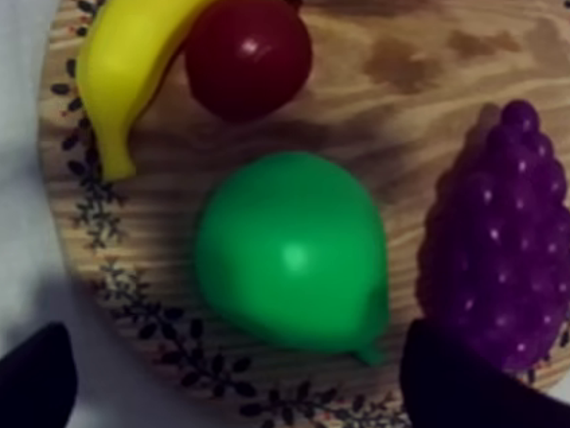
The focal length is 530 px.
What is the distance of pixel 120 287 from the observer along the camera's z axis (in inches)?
7.23

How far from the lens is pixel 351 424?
195 mm

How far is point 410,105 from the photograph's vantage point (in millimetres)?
220

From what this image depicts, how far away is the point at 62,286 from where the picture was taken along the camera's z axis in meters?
0.19

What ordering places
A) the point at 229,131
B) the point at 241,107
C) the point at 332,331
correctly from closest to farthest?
the point at 332,331 < the point at 241,107 < the point at 229,131

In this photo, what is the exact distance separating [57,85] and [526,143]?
184 millimetres

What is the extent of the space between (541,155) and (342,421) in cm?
13.0

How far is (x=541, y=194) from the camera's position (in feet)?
0.59

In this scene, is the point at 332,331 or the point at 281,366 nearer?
the point at 332,331

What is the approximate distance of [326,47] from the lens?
0.21 meters

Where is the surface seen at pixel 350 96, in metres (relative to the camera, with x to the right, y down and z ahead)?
(0.027, -0.049, 0.215)

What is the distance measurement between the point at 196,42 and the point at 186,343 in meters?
0.11

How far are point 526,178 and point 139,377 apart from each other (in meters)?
0.17

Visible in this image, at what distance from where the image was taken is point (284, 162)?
16.3 cm

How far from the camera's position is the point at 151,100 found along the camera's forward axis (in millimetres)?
196

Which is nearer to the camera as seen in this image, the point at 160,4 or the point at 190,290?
the point at 160,4

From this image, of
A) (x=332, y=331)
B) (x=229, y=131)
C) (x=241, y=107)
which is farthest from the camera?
(x=229, y=131)

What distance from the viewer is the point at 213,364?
188 mm

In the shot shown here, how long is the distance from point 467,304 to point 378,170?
0.07 meters

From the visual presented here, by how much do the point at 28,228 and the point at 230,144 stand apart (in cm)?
8.7

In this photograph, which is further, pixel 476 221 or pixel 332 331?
pixel 476 221

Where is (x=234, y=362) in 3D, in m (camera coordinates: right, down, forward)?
(-0.019, 0.056, 0.190)

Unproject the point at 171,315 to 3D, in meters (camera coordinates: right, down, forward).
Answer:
(-0.042, 0.037, 0.187)
